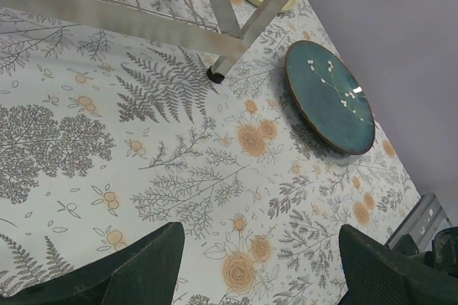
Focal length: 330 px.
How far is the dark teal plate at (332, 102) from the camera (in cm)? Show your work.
Actual size ≈ 21.2 cm
Edge pixels: (297, 42), (363, 153)
Size in pixels = √((363 - 297)² + (153 - 42)²) = 129 px
Depth = focal length × actual size / size in pixels = 330 × 21.2 / 129 = 54.2 cm
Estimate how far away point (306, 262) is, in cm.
40.7
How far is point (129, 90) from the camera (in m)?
0.339
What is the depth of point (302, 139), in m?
0.495
